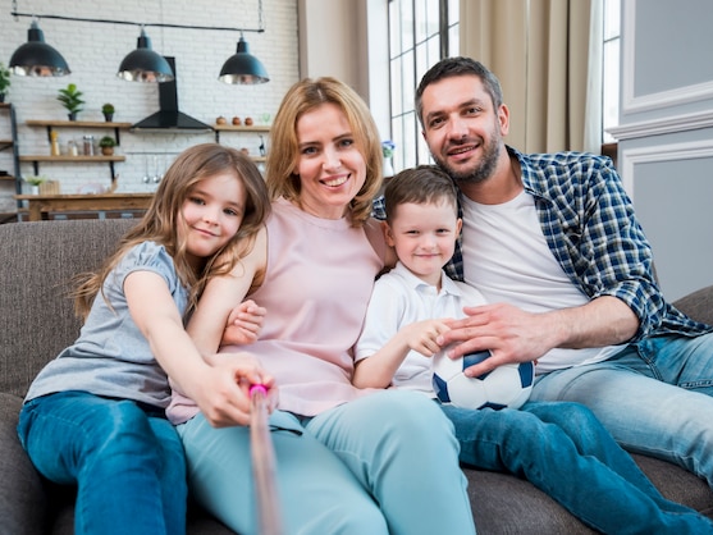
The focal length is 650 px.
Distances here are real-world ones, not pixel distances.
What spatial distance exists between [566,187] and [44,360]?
1.21 metres

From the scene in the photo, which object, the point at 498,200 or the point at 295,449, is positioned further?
the point at 498,200

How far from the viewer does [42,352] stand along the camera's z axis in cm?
137

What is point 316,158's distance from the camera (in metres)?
1.32

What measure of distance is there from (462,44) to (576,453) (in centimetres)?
404

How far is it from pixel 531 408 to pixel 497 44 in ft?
11.5

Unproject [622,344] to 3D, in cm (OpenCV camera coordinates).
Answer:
(60, 17, 145)

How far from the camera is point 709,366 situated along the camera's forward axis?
135 centimetres

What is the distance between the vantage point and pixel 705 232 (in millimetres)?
2360

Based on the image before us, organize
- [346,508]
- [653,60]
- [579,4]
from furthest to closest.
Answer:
[579,4], [653,60], [346,508]

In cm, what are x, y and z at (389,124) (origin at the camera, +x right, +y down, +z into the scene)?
(35, -148, 676)

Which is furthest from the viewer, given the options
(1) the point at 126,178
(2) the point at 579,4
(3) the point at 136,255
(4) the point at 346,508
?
(1) the point at 126,178

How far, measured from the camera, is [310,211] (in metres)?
1.39

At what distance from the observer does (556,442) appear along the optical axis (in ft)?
3.39

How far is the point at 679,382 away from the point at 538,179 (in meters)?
0.54

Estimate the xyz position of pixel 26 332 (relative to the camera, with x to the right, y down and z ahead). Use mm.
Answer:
(-681, 133, 1362)

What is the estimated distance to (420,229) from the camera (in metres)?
1.36

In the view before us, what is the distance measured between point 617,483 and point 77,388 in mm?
895

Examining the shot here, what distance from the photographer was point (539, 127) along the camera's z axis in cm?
382

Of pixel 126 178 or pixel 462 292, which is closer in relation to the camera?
pixel 462 292

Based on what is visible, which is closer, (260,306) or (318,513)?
(318,513)

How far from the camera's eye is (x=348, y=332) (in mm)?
1296

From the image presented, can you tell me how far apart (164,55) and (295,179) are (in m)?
6.25
